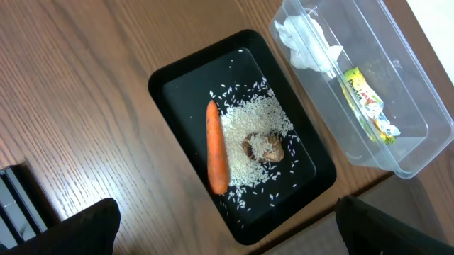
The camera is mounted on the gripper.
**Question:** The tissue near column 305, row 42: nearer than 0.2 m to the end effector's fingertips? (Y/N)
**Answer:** N.

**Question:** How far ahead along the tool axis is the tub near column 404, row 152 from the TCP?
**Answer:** 0.227 m.

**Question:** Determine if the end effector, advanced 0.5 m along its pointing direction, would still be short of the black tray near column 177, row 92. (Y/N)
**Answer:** N.

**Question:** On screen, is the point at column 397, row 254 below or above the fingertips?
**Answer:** Below.

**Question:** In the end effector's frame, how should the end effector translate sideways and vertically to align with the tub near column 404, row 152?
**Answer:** Right 0.269 m, down 0.115 m.

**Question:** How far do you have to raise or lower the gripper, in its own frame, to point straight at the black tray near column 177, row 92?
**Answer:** Down 0.032 m.

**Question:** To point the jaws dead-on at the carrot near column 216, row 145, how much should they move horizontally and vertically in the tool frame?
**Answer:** Left 0.017 m, down 0.096 m.

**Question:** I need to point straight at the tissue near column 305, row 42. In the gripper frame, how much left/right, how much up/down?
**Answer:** Right 0.113 m, up 0.036 m.

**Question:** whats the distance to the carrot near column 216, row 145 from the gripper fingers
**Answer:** 0.237 m.

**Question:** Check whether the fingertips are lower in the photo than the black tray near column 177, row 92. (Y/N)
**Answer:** Y.

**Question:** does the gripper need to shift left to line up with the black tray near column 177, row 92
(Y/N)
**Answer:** Y.

